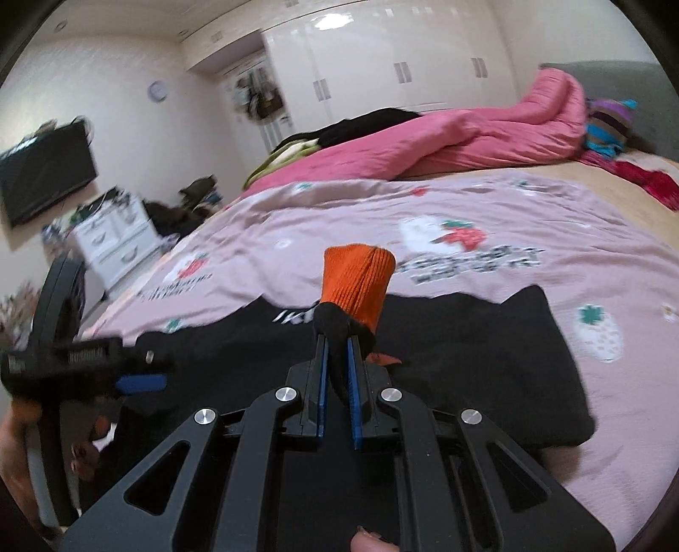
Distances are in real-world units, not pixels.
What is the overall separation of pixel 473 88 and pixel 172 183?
3017mm

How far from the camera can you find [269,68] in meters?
2.27

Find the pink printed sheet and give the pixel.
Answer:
[488, 212]

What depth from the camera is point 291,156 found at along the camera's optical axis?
1.08m

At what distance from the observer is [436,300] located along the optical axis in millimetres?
266

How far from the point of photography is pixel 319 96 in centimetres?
208.5

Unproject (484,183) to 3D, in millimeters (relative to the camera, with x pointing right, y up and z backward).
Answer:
(369, 240, -548)

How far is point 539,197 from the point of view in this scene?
0.42m

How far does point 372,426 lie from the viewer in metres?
0.07

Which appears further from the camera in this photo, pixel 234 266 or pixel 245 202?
pixel 245 202

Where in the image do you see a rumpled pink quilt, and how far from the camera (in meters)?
(467,140), 0.754 meters

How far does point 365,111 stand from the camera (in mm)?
2123

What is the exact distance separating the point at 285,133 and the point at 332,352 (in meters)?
3.29

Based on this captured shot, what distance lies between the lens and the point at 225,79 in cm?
240.4

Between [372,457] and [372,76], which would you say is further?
[372,76]

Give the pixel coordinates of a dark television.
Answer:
[43,174]

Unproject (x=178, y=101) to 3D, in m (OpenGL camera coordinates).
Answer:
(-1.688, 1.889, -1.902)

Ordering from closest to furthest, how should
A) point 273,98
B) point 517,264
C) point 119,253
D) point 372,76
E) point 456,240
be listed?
1. point 517,264
2. point 456,240
3. point 119,253
4. point 372,76
5. point 273,98

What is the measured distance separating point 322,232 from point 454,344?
0.37m

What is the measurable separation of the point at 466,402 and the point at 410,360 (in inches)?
2.48
